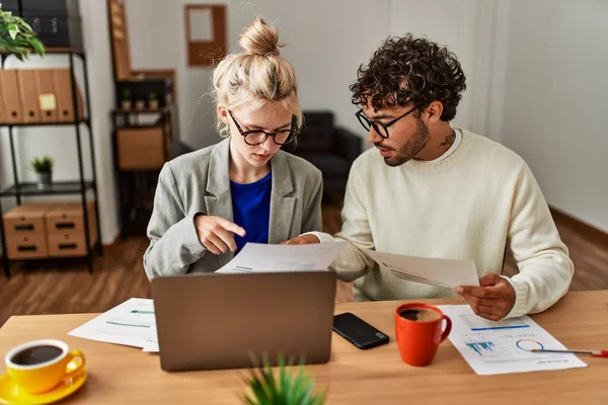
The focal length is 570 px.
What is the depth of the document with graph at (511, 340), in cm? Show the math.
Opposite edges: (448, 338), (586, 364)
Physical span ~ 28.2 cm
Span in pixels = sqrt((586 - 448)**2 + (364 - 338)**2) = 140 px
Distance from the camera = focal length * physical span / span in pixels = 570 * 28.2 / 140 = 114.8 cm
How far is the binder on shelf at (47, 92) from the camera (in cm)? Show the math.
Opposite edges: (43, 68), (50, 122)
Physical span ~ 34.0 cm
Span in pixels = sqrt((50 - 43)**2 + (122 - 68)**2) = 54 px
Distance from the camera = focal length * physical span / span in pixels = 570 * 34.0 / 54 = 358.9 cm
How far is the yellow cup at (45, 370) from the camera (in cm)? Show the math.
Opposite edges: (5, 365), (85, 365)
Physical span ~ 13.1 cm
Span in pixels = 85 - 5 = 80 px
Distance from the camera = focal length * physical span / span in pixels = 570 * 13.1 / 80 = 93.3 cm
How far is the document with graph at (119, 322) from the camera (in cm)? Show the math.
Opposite edges: (68, 332), (158, 351)
Physical span ~ 19.7 cm
Span in pixels = sqrt((158 - 68)**2 + (351 - 332)**2) = 92 px
Distance from the camera = focal length * physical span / span in pixels = 570 * 19.7 / 92 = 122.1 cm
